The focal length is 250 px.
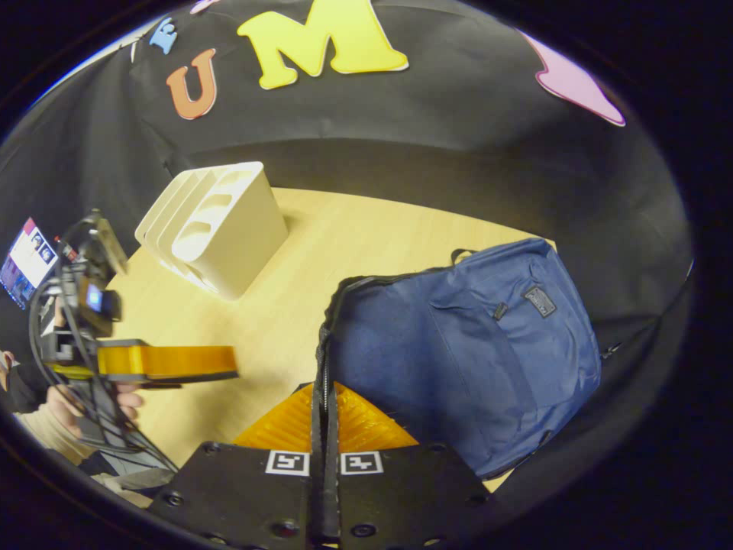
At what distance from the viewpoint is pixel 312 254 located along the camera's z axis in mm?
491

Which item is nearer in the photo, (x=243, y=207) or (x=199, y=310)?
(x=243, y=207)

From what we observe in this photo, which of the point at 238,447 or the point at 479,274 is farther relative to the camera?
the point at 479,274

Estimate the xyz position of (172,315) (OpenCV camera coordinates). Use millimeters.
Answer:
(-435, 96, 435)

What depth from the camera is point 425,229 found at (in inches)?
19.53

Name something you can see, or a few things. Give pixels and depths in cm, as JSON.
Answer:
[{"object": "blue schoolbag", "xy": [470, 351], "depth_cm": 27.5}, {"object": "cream plastic bookshelf", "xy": [217, 225], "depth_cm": 33.5}]

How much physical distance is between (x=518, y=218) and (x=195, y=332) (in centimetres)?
70.1

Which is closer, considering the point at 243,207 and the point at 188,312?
the point at 243,207

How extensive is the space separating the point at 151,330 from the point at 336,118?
2.229 ft

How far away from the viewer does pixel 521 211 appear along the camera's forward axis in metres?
0.412

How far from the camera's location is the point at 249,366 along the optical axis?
0.352 meters

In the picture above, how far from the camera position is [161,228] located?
436 millimetres

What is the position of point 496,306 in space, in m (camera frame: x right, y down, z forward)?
(0.179, 0.043, 0.307)

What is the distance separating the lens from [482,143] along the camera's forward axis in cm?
33.3

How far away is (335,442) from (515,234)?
535 millimetres

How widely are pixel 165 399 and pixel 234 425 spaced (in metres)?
0.186

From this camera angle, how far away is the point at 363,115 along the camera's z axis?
1.277 ft

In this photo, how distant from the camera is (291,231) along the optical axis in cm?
54.7
